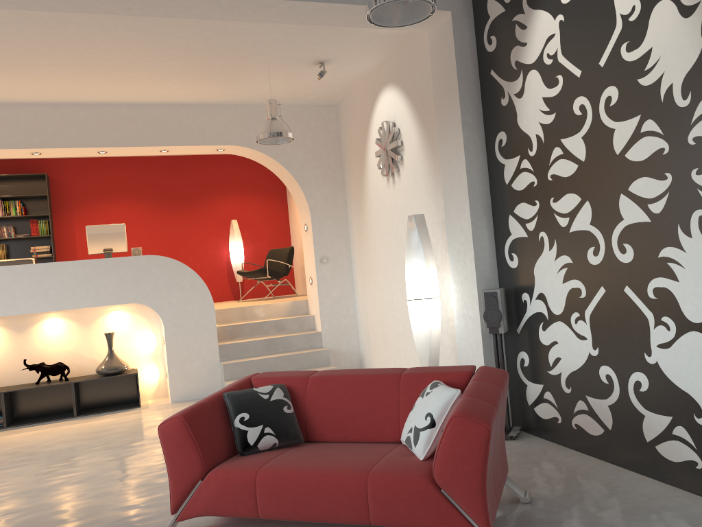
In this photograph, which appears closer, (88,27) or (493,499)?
(493,499)

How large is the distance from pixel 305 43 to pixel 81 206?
220 inches

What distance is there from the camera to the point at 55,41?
512 cm

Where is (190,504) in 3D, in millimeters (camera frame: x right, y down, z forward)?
(-851, 1272, 3219)

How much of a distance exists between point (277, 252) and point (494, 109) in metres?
5.71

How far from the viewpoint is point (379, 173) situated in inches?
269

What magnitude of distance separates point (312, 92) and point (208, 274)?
4.17 m

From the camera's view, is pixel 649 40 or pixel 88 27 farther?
pixel 88 27

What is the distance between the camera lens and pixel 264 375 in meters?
3.95

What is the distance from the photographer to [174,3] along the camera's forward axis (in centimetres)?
418

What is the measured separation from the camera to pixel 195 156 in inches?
402

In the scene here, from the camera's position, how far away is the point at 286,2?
4334mm

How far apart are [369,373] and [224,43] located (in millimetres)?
3466

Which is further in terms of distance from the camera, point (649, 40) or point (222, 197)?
point (222, 197)

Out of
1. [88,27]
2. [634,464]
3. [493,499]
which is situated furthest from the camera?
[88,27]

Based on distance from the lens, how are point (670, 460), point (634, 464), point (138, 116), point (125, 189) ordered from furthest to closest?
point (125, 189) > point (138, 116) > point (634, 464) > point (670, 460)

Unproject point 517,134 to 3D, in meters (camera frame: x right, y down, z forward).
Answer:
(1.21, -0.94, 4.42)

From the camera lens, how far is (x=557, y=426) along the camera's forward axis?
428cm

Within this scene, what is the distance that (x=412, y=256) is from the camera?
5.21 metres

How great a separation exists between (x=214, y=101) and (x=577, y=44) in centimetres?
465

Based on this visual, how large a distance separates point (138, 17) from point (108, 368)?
394 cm

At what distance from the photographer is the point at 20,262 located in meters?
7.05

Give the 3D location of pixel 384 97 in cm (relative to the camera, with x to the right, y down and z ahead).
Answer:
(36, -178, 654)
